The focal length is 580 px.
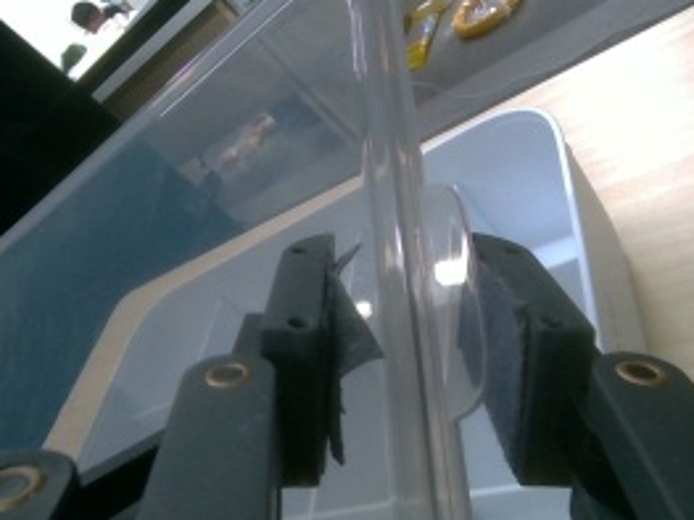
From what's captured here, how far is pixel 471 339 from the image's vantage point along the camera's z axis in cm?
9.3

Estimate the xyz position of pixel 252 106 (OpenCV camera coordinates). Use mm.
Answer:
(-36, -59, 218)

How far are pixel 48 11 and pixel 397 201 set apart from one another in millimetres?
3107

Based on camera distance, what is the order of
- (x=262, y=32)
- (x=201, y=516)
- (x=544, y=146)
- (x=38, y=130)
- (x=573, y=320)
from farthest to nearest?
(x=38, y=130) > (x=544, y=146) > (x=262, y=32) > (x=573, y=320) > (x=201, y=516)

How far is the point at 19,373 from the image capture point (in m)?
0.29

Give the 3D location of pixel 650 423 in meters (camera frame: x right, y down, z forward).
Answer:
(0.033, 0.018, 0.062)

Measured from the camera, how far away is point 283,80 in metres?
0.21

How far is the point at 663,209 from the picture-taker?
0.857 ft

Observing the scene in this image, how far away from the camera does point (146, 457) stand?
0.216ft

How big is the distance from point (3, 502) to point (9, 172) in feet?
5.30

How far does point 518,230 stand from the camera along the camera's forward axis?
0.29m

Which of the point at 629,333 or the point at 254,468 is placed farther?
the point at 629,333

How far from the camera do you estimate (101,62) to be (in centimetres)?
117.2

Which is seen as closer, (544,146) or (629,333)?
(629,333)

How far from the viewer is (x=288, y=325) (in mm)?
77

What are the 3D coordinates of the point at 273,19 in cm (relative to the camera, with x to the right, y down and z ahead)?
(-2.5, -8.0, 18.9)

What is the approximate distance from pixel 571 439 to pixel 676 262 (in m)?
0.20

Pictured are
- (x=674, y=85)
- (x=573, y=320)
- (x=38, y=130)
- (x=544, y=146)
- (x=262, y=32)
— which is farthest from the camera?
(x=38, y=130)

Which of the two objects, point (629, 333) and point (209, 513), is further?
point (629, 333)

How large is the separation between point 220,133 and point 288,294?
0.529ft

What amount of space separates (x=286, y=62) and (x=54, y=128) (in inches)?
57.43

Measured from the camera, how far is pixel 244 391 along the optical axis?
0.219ft

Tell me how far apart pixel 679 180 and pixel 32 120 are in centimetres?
153.6
